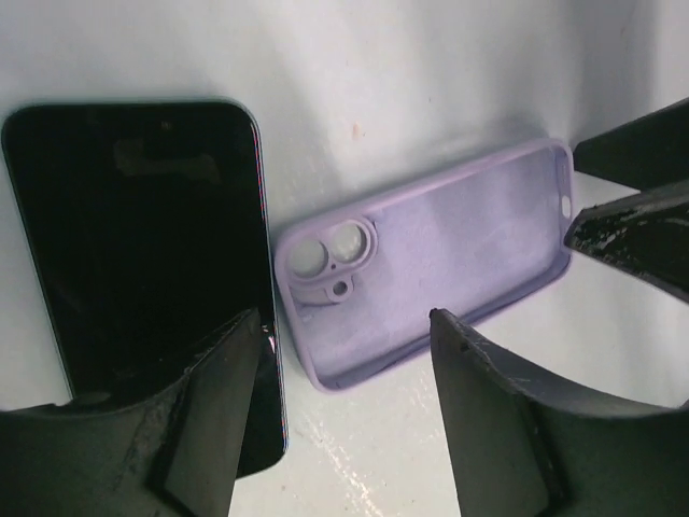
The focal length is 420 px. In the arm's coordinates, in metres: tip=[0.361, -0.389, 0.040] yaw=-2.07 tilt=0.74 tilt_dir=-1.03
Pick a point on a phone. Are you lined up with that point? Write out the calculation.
Phone: pixel (140, 196)
Spot straight below the gripper: (319, 293)
Error right in the image ~ -0.059 m
Error up in the image ~ 0.042 m
Image right, in the arm's axes = (cos(yaw), sin(yaw)) = (cos(-2.07), sin(-2.07)) = (-0.479, -0.878)
Image up, in the arm's axes = (-sin(yaw), cos(yaw)) = (0.878, -0.479)
Move = error right * image right + error up * image up = -0.059 * (-0.479, -0.878) + 0.042 * (0.878, -0.479) = (0.065, 0.032) m
Target = tip + move = (0.361, -0.389) + (0.065, 0.032) = (0.426, -0.357) m
Distance to move = sqrt(0.065**2 + 0.032**2) = 0.072 m
Lined up (within 0.02 m)? 0.072 >= 0.02, so no
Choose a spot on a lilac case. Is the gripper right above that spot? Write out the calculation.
Lilac case: pixel (465, 239)
Spot straight below the gripper: (319, 293)
Error right in the image ~ 0.072 m
Error up in the image ~ 0.015 m
Image right, in the arm's axes = (cos(yaw), sin(yaw)) = (cos(-2.07), sin(-2.07)) = (-0.479, -0.878)
Image up, in the arm's axes = (-sin(yaw), cos(yaw)) = (0.878, -0.479)
Move = error right * image right + error up * image up = 0.072 * (-0.479, -0.878) + 0.015 * (0.878, -0.479) = (-0.021, -0.070) m
Target = tip + move = (0.361, -0.389) + (-0.021, -0.070) = (0.340, -0.459) m
Distance to move = sqrt((-0.021)**2 + (-0.070)**2) = 0.073 m
Lined up (within 0.02 m)? 0.073 >= 0.02, so no
